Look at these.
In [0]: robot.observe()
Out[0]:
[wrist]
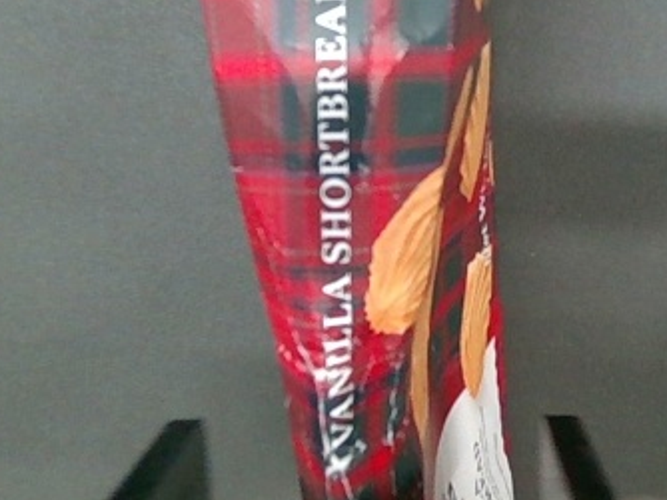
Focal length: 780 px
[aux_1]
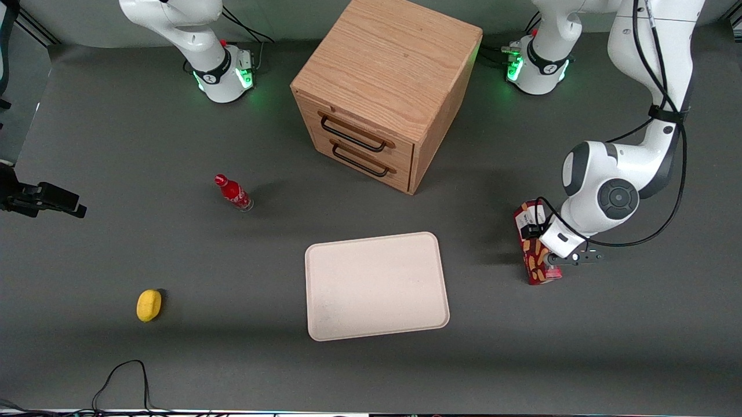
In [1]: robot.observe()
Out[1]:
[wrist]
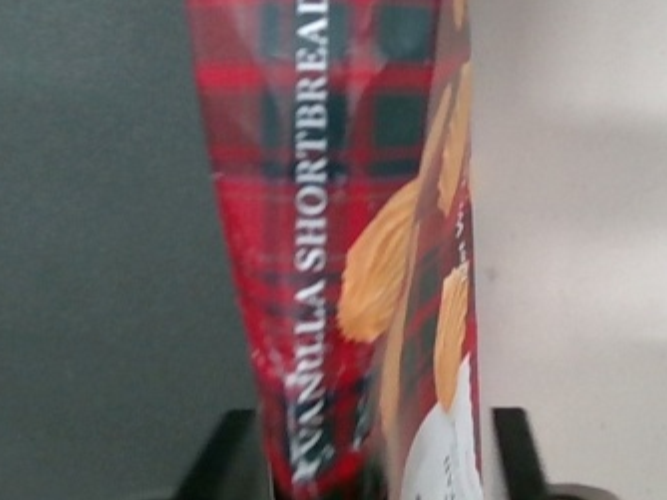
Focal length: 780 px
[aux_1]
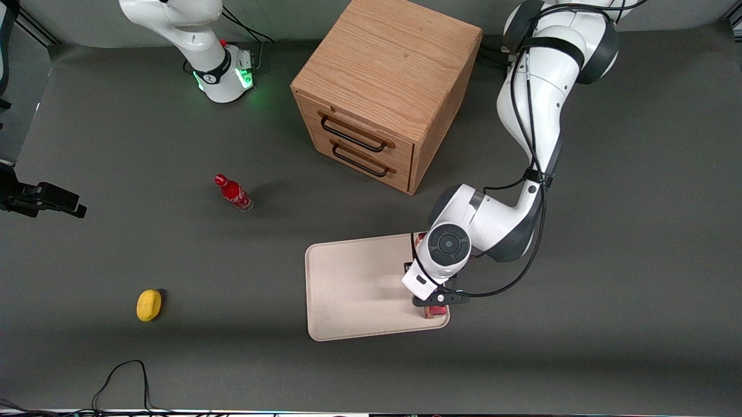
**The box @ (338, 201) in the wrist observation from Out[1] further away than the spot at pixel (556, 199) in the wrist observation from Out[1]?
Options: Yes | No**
No

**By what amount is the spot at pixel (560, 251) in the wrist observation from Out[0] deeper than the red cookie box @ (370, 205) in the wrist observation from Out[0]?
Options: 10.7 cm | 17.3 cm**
10.7 cm

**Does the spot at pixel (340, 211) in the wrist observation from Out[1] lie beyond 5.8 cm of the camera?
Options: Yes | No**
Yes

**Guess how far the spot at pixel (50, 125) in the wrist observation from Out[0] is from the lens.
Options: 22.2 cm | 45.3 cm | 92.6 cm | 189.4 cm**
22.2 cm

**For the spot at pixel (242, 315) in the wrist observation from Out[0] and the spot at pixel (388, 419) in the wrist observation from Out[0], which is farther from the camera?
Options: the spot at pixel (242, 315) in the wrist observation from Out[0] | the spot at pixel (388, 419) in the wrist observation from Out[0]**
the spot at pixel (242, 315) in the wrist observation from Out[0]

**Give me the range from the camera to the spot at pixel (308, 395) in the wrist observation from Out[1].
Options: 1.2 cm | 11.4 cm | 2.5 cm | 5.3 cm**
11.4 cm

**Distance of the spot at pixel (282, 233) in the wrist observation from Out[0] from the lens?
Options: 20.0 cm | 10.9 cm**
10.9 cm

